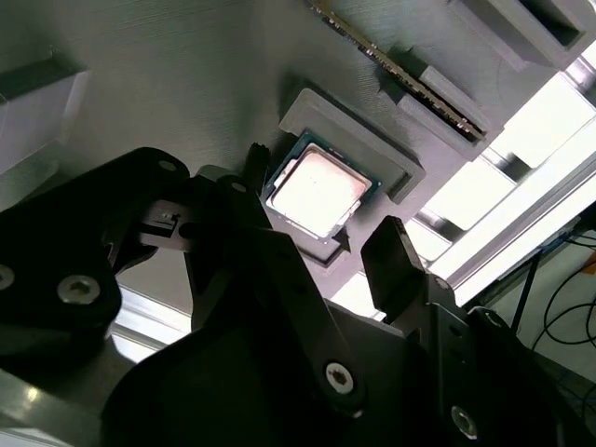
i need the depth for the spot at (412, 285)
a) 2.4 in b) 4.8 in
b)
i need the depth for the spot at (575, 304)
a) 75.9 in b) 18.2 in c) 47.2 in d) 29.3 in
c)
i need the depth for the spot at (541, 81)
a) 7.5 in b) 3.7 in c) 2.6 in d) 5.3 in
d)
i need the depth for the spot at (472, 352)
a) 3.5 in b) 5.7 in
a)
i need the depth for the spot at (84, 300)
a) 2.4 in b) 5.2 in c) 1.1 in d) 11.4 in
a)
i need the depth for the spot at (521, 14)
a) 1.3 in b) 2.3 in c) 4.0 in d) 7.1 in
c)
